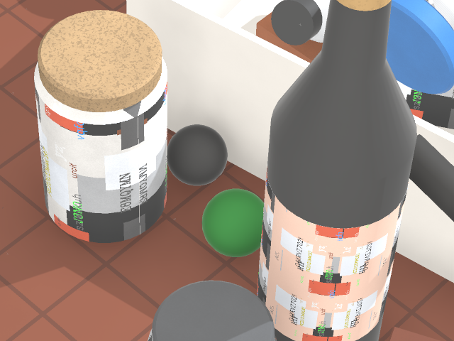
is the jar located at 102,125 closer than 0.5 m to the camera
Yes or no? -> no
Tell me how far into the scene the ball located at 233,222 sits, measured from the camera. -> Around 0.954 m.
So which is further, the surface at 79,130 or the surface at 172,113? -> The surface at 172,113 is the farther one.
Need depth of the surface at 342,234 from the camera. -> Approximately 0.815 m.
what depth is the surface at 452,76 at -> I'd say 0.926 m.
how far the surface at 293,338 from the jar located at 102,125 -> Looks like 0.164 m.
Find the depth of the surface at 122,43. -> Looks like 0.910 m.
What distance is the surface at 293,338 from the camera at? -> I'd estimate 0.896 m.
